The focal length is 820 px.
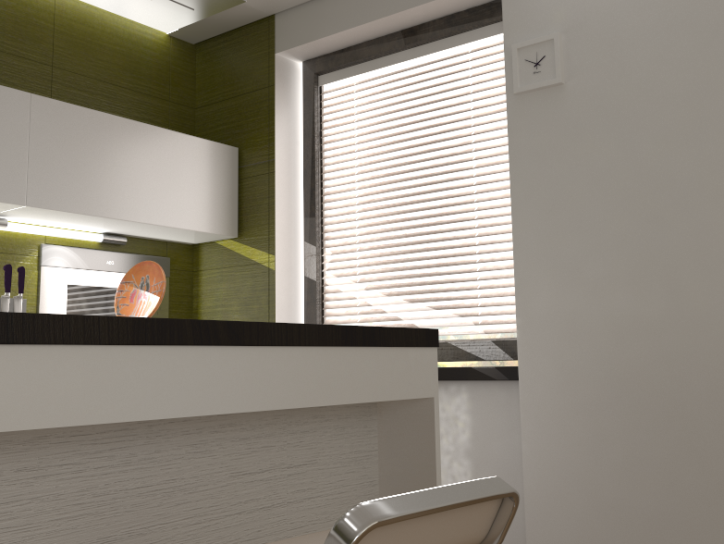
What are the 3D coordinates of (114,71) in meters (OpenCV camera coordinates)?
(-1.14, -0.92, 3.76)

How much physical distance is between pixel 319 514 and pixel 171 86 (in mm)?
2511

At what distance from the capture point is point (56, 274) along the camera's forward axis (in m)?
3.45

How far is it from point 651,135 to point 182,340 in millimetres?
1668

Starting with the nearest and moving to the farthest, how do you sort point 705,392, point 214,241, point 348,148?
point 705,392, point 214,241, point 348,148

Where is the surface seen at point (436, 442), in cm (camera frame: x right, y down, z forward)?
(21, 48, 235)

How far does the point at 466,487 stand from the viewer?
1255mm

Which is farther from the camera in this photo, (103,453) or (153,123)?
(153,123)

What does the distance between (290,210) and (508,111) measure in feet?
4.21

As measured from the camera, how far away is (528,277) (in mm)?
2798

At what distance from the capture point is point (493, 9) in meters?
3.27

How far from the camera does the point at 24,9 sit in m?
3.43

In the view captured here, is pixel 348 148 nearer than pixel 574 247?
No

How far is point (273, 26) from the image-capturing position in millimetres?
3827

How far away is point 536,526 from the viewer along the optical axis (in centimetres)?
272

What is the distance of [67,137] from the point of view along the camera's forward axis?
3.17 metres

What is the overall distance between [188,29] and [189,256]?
1112mm

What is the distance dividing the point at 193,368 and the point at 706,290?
1570 mm

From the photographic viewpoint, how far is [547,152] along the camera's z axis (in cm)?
279

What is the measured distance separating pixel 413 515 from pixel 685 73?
1918 mm

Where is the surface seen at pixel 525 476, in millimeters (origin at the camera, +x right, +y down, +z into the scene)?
(545, 677, 2753)

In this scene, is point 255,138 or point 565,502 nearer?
point 565,502

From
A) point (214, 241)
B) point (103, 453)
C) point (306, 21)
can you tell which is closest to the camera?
point (103, 453)
